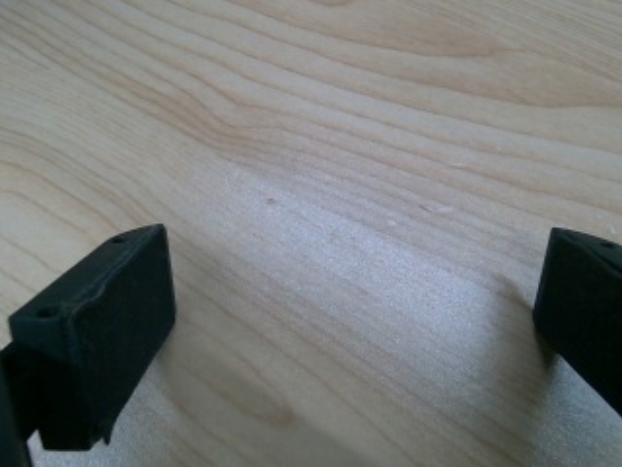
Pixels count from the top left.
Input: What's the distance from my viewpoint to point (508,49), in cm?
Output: 13.7
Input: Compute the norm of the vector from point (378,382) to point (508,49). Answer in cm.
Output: 11.5
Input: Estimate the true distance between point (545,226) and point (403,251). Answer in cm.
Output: 3.8
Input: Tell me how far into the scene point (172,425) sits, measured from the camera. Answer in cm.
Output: 8.9
